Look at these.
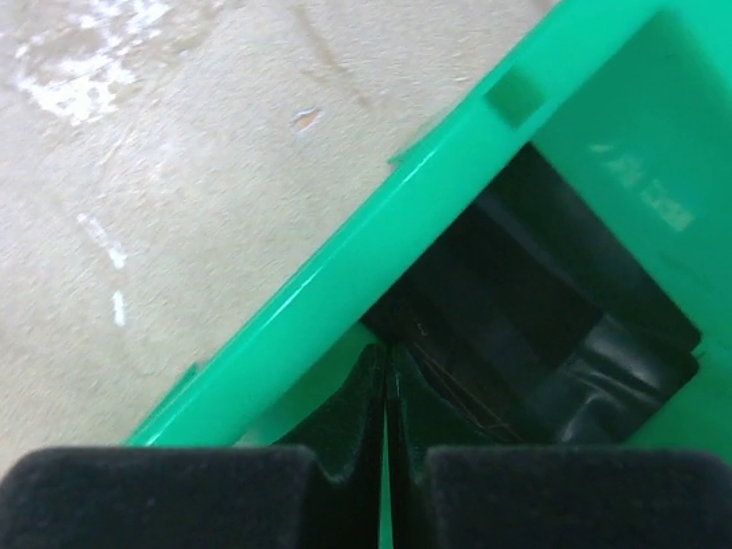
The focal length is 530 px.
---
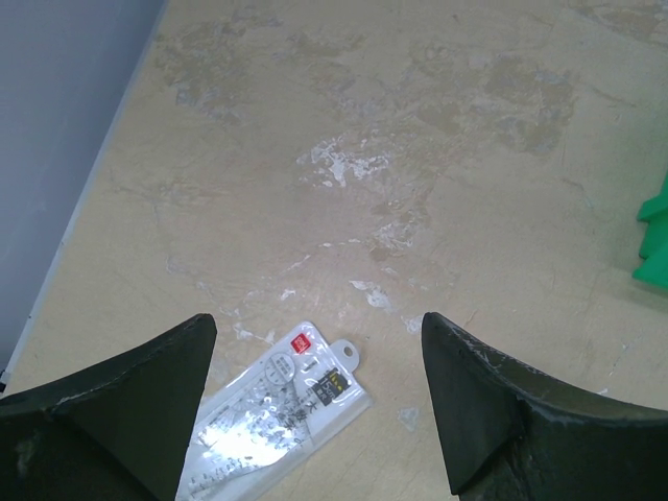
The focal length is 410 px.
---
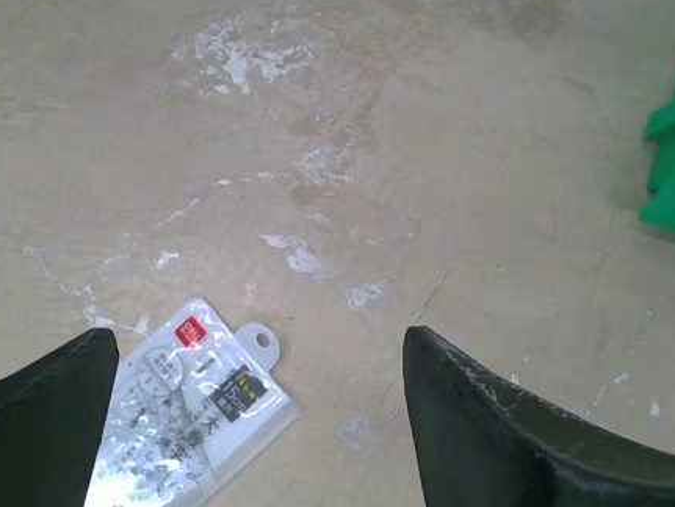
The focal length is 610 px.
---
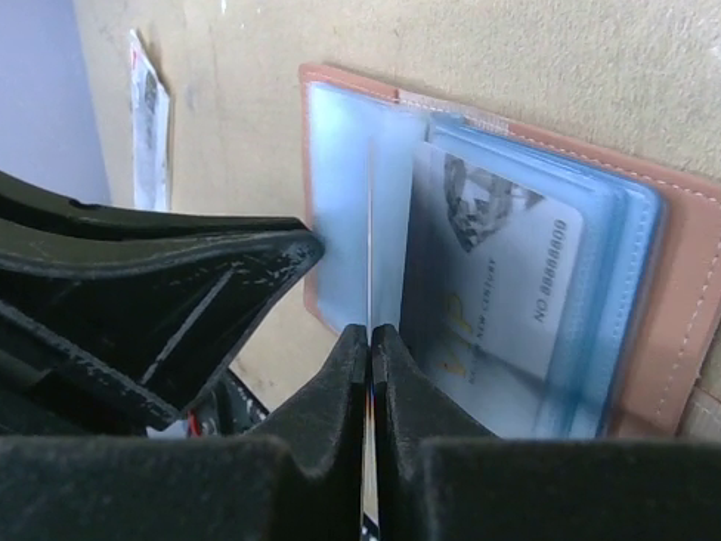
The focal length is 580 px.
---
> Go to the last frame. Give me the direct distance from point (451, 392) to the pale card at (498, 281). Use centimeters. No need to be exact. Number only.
4
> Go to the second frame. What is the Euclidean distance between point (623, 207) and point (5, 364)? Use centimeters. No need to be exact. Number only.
55
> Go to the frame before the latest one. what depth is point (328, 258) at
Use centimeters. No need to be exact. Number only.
32
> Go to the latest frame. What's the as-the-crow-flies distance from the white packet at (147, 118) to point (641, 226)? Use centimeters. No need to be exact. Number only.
38
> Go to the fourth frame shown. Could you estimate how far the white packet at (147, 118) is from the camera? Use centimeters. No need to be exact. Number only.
41
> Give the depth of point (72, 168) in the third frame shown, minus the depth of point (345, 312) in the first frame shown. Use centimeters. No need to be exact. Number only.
25
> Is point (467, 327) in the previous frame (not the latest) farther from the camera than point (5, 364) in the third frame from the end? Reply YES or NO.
NO.
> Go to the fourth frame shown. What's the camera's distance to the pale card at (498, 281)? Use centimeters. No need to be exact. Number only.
14
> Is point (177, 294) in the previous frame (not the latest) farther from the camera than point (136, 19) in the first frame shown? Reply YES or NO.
YES.
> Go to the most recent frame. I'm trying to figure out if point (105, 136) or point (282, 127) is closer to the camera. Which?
point (282, 127)
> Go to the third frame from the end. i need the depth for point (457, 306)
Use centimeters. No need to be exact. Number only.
31
